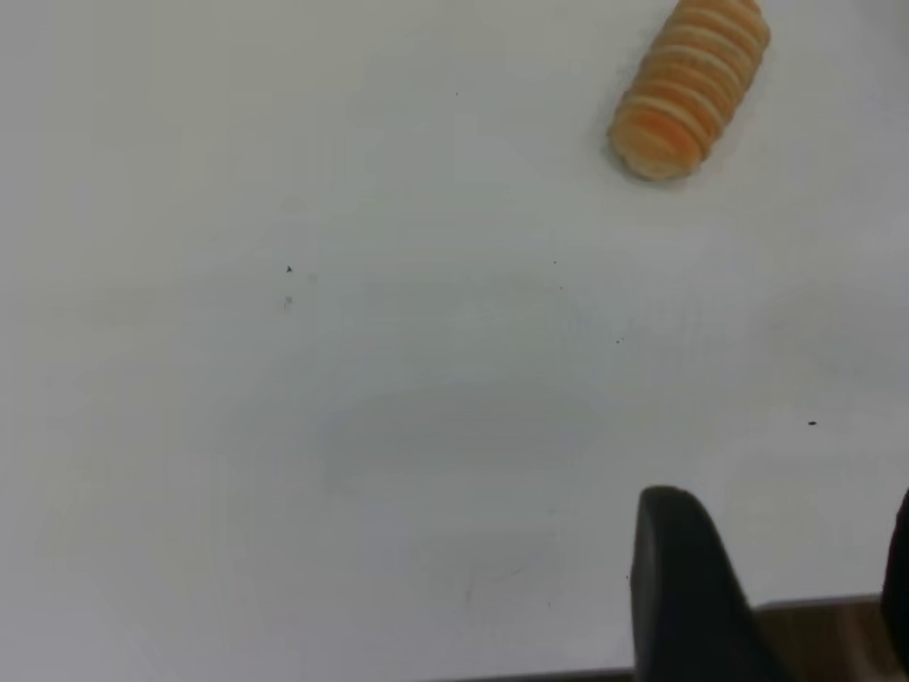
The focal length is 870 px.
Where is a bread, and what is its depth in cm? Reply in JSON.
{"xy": [690, 84], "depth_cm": 50.7}
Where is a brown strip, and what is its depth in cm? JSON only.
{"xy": [840, 640], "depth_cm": 41.3}
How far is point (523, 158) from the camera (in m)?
0.540
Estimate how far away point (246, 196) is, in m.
0.533
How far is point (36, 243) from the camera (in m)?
0.522
